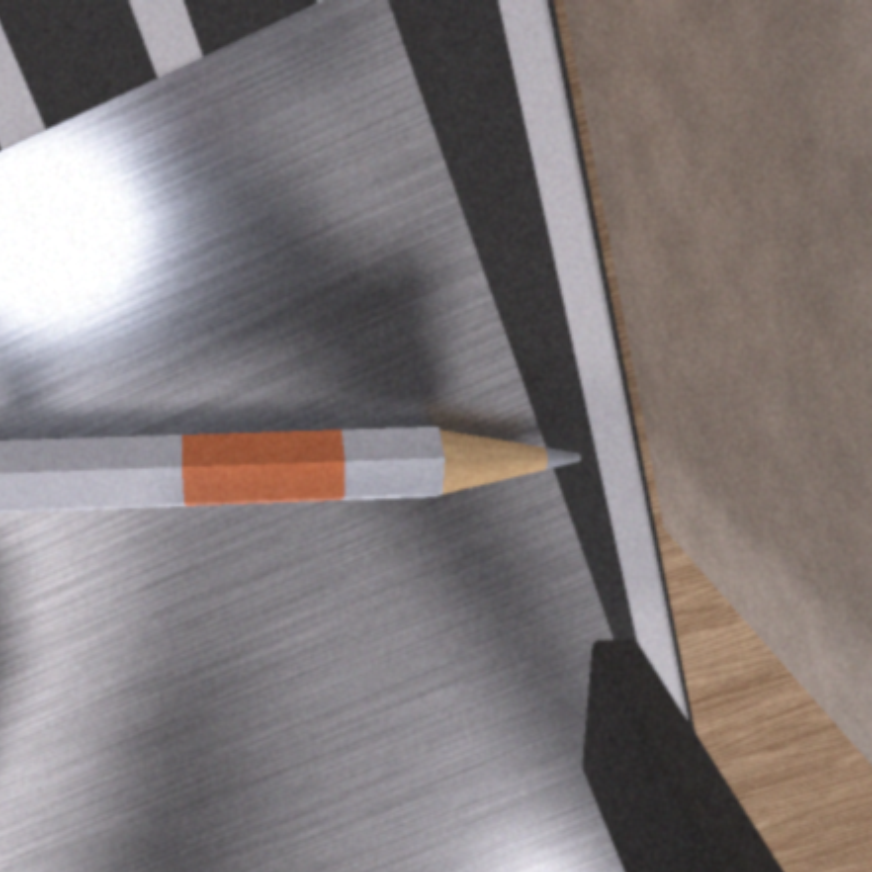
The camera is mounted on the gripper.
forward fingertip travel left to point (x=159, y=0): 3 centimeters
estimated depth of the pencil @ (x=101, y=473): 12 centimeters
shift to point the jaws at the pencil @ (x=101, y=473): 2 centimeters to the left and 2 centimeters up
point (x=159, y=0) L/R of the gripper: left
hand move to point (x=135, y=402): 2 centimeters to the left, 2 centimeters up and 4 centimeters forward
